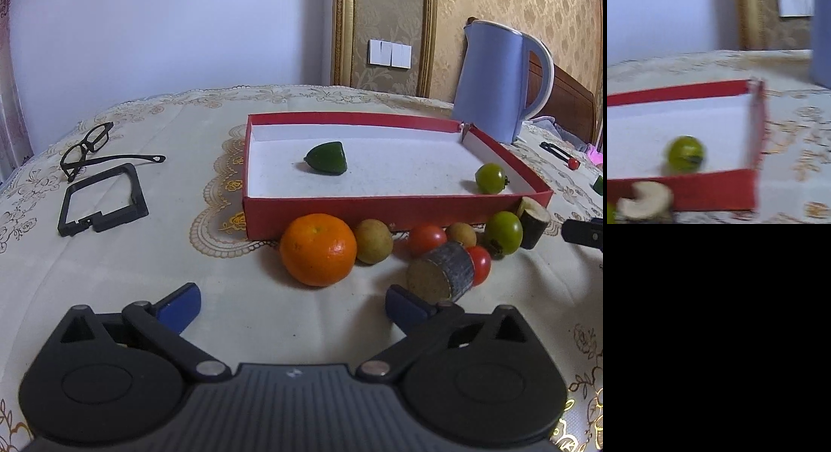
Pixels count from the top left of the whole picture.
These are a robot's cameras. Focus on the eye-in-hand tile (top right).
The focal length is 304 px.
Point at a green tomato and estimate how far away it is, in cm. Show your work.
Position in the image: (685, 153)
Edges: (664, 155), (705, 155)
Size in pixels = 705 - 664 = 41 px
Actual size ≈ 3.3 cm
Distance from the camera = focal length · actual size / size in pixels = 304 · 3.3 / 41 = 24.5 cm
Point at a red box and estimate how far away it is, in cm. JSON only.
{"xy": [711, 193], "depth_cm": 20.3}
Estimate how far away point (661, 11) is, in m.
0.904
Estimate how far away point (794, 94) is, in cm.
40.3
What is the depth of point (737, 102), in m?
0.360
